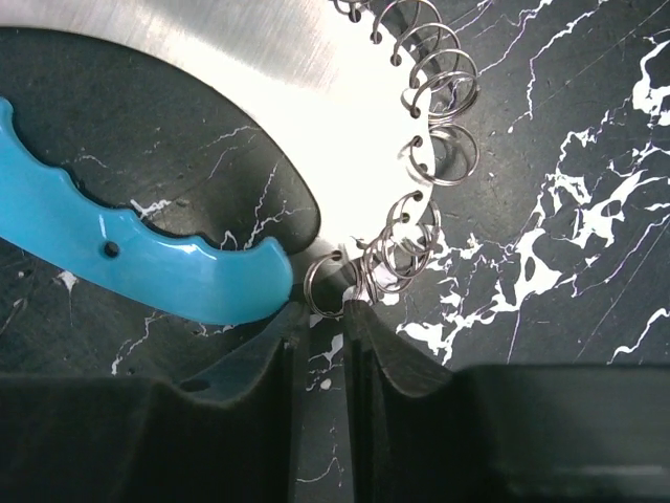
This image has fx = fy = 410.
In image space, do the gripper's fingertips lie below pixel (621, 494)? no
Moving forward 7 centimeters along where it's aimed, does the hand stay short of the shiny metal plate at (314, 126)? no
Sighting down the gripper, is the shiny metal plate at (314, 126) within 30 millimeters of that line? no
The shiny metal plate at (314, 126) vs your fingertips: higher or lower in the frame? higher
